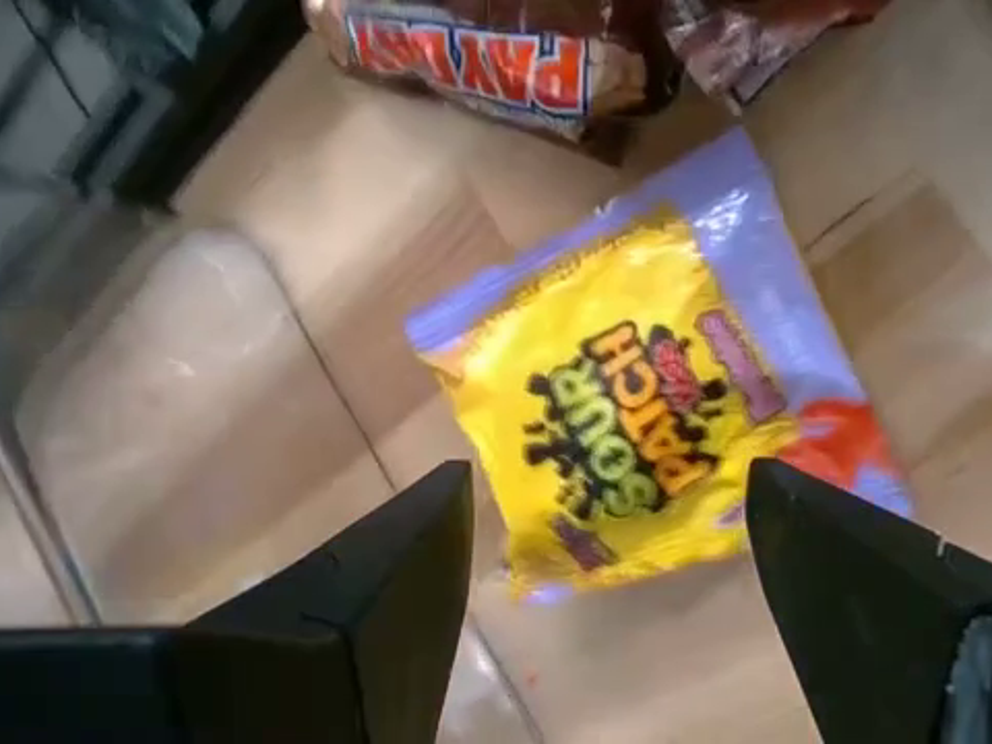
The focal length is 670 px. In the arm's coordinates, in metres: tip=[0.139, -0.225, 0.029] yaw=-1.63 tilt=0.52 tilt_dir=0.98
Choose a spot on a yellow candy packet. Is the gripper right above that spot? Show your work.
Yellow candy packet: pixel (637, 422)
Spot straight below the gripper: (679, 447)
Gap right in the image ≈ -0.009 m
Gap up in the image ≈ 0.004 m
Image right, in the arm's axes = (cos(yaw), sin(yaw)) = (cos(-1.63), sin(-1.63)) = (-0.059, -0.998)
Image up, in the arm's axes = (-sin(yaw), cos(yaw)) = (0.998, -0.059)
Move = gap right × image right + gap up × image up = -0.009 × (-0.059, -0.998) + 0.004 × (0.998, -0.059) = (0.005, 0.009) m
Goal = tip + move = (0.139, -0.225) + (0.005, 0.009) = (0.144, -0.216) m
Distance to move = √(0.005² + 0.009²) = 0.010 m
Lined up (within 0.02 m)? 0.010 < 0.02, so yes
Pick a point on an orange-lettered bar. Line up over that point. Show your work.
Orange-lettered bar: pixel (472, 52)
Spot straight below the gripper: (679, 447)
Gap right in the image ≈ -0.039 m
Gap up in the image ≈ 0.079 m
Image right, in the arm's axes = (cos(yaw), sin(yaw)) = (cos(-1.63), sin(-1.63)) = (-0.059, -0.998)
Image up, in the arm's axes = (-sin(yaw), cos(yaw)) = (0.998, -0.059)
Move = gap right × image right + gap up × image up = -0.039 × (-0.059, -0.998) + 0.079 × (0.998, -0.059) = (0.081, 0.034) m
Goal = tip + move = (0.139, -0.225) + (0.081, 0.034) = (0.220, -0.191) m
Distance to move = √(0.081² + 0.034²) = 0.088 m
Lined up before the move (within 0.02 m)? 0.088 ≥ 0.02, so no
